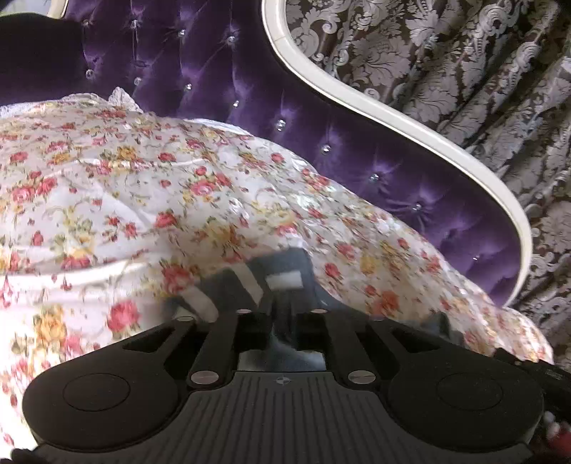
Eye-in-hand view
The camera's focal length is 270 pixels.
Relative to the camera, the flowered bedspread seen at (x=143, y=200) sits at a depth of 0.235 m.
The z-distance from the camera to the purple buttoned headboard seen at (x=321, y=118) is 0.430 m.
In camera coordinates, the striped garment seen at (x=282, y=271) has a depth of 0.218 m.
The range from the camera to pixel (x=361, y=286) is 0.288 m.
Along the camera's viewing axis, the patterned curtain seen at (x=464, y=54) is 0.297 m out.
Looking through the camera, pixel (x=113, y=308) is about 0.146 m away.
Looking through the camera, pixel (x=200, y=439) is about 0.040 m away.
